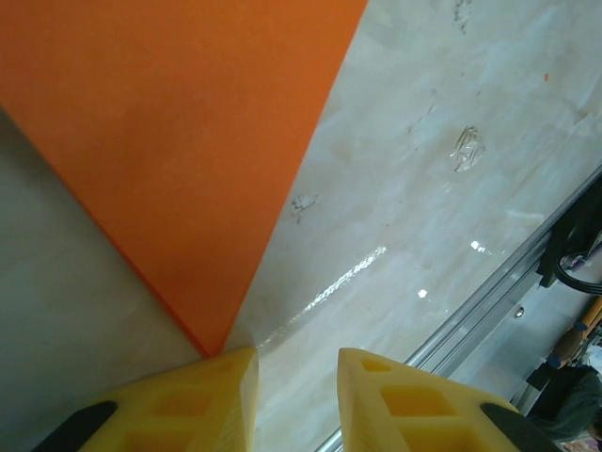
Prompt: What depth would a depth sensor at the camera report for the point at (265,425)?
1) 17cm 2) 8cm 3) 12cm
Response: 3)

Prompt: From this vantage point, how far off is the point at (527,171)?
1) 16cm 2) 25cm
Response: 1)

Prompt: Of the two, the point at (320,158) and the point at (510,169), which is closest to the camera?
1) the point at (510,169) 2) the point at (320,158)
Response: 2)

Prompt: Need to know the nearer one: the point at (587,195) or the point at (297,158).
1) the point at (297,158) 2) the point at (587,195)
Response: 1)

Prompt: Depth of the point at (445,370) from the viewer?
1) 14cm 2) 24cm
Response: 2)

